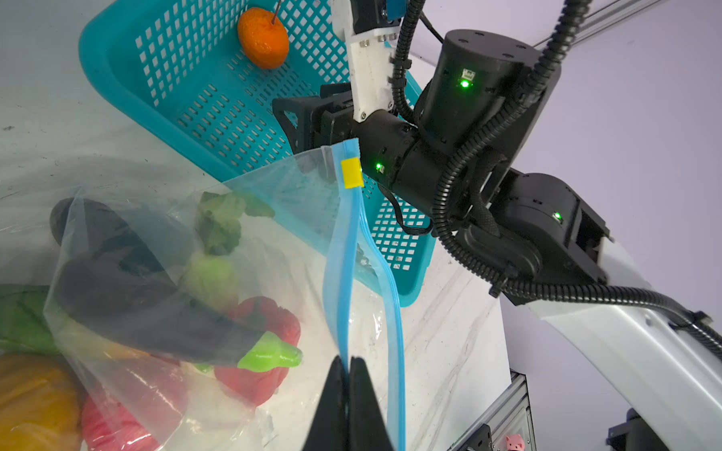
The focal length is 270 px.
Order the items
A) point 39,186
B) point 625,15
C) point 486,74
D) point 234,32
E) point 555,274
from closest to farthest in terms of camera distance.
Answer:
point 486,74 → point 555,274 → point 39,186 → point 234,32 → point 625,15

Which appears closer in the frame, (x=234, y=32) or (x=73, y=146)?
(x=73, y=146)

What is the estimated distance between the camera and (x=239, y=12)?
306 millimetres

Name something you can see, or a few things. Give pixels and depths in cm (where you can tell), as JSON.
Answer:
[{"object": "dark eggplant", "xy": [137, 301]}, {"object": "red pepper", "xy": [262, 318]}, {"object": "yellow slider", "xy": [352, 172], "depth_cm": 13.6}, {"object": "zipper", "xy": [344, 284], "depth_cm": 10.0}]

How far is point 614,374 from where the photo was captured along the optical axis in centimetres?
18.9

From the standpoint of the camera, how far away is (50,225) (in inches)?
8.16

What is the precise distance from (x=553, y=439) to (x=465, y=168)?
83.6 cm

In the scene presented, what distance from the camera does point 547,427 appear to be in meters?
0.704

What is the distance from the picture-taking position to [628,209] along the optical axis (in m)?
0.558

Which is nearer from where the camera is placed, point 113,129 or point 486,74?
point 486,74

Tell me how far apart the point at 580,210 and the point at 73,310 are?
0.356 m

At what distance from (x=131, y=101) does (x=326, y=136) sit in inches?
5.12

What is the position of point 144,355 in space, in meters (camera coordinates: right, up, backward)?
(-0.160, -0.090, -0.195)

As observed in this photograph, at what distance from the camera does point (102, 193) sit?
0.230 meters

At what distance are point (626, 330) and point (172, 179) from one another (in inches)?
14.83

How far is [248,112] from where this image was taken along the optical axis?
0.324 meters

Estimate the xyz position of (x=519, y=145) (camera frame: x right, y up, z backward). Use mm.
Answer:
(97, 46, -171)

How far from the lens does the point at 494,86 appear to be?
154 millimetres
